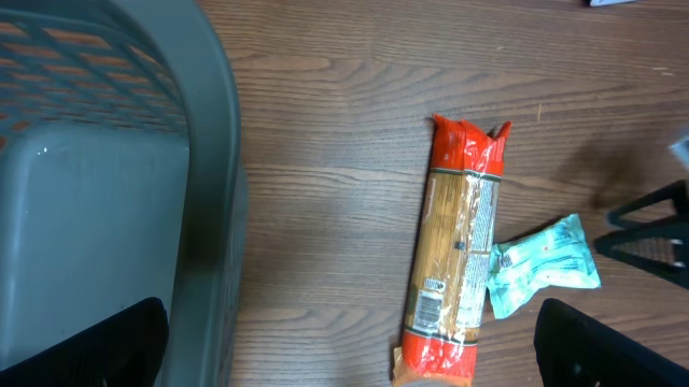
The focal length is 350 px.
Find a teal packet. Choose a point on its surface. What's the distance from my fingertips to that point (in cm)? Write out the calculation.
Where the fingertips would meet: pixel (342, 318), depth ≈ 9.5 cm
Teal packet: pixel (546, 259), depth ≈ 38.8 cm
Ahead = object depth - fingertip depth = 38.8 - 9.5 = 29.3 cm
Right of the fingertips ≈ 22.5 cm
Down from the fingertips ≈ 3.9 cm
Distance = sqrt(ahead^2 + right^2 + down^2) = sqrt(29.3^2 + 22.5^2 + 3.9^2) = 37.1 cm
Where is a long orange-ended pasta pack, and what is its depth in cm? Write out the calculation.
Position in the image: (436, 353)
Edge pixels: (417, 248), (489, 259)
Size in the image = sqrt((489 - 417)^2 + (259 - 248)^2) = 73 px
True size ≈ 7.7 cm
Depth = focal length * true size / size in the image = 350 * 7.7 / 73 = 36.9 cm
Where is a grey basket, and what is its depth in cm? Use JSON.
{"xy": [166, 128], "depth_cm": 34.1}
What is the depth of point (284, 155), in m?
0.392
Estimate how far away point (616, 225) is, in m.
0.401
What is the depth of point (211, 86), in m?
0.127
